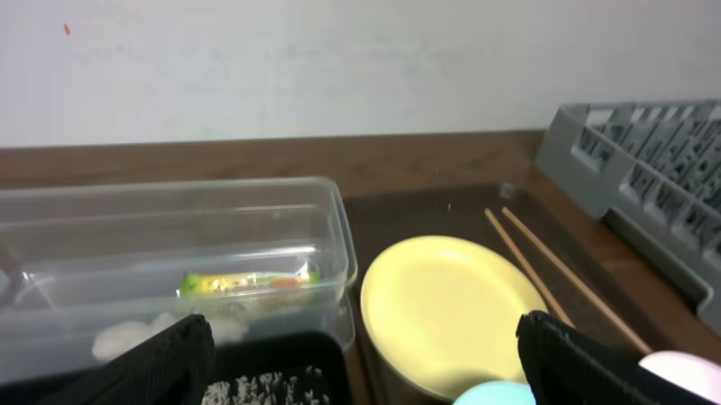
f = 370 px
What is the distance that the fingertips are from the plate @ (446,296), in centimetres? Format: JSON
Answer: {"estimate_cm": 30.7}
